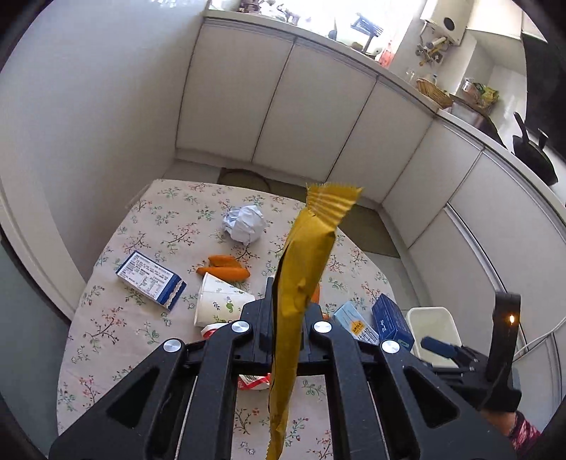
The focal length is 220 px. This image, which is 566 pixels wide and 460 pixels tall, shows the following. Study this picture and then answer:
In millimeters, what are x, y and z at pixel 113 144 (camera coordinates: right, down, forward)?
(-439, -224, 402)

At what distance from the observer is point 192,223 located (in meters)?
0.40

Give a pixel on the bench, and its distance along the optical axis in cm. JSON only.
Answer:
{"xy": [106, 326], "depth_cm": 21.0}

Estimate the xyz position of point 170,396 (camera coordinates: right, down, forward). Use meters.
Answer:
(-0.031, 0.045, 0.040)

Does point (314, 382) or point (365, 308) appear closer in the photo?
point (314, 382)

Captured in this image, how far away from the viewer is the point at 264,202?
1.681 ft

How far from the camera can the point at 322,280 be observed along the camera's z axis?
41.9 centimetres

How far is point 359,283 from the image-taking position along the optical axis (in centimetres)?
44.6

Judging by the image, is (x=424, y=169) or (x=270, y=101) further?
(x=424, y=169)

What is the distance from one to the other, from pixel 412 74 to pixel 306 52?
0.90m

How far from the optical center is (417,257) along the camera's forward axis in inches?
35.03

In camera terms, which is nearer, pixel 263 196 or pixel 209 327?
pixel 209 327

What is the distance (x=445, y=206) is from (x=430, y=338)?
0.80 meters

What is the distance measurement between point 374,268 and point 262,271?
0.948 ft

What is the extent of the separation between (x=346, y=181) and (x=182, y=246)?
985mm

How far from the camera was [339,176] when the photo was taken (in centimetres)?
111.0

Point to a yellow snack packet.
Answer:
[306, 269]

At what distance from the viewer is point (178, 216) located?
40.2 centimetres

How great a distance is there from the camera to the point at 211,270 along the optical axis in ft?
1.09
